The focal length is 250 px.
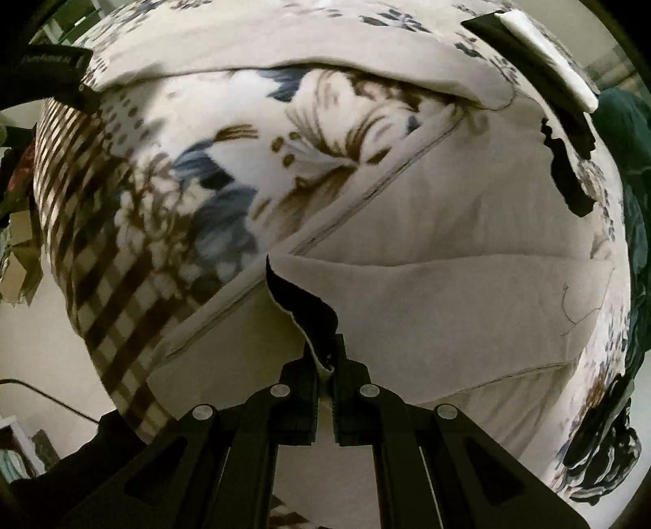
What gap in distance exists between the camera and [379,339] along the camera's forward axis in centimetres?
12.3

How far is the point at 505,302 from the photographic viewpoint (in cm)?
12.9

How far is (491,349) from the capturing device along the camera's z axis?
12.4cm

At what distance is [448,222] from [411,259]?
1.52 inches

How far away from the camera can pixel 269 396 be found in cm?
6.9

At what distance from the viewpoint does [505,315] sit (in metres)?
0.128

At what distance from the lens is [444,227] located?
5.82 inches

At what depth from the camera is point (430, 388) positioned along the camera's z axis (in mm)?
119

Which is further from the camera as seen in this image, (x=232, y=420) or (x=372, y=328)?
(x=372, y=328)

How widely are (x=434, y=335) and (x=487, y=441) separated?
0.261 feet

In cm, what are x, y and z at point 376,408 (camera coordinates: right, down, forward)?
(1.5, 3.9, 6.4)

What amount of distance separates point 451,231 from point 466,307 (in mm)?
51

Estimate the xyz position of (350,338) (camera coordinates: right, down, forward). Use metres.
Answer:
(0.012, 0.032, 0.121)

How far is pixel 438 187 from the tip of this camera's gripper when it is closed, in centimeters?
12.3

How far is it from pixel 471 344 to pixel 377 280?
0.070 metres

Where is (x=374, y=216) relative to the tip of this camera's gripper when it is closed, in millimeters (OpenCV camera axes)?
(28, -71, 16)

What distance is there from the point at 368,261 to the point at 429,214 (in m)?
0.053

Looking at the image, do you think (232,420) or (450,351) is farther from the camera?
(450,351)

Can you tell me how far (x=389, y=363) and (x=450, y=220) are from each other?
10.0cm

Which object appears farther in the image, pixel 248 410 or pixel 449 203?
pixel 449 203

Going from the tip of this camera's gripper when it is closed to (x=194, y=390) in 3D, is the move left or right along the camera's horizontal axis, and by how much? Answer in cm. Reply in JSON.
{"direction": "left", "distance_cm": 7.8}

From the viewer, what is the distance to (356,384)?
77 mm

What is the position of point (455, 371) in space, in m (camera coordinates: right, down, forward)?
(0.074, 0.056, 0.121)

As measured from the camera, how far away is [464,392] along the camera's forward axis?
0.122 meters

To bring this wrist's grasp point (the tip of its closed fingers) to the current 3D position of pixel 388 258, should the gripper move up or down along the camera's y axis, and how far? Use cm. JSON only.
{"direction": "up", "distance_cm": 4.6}
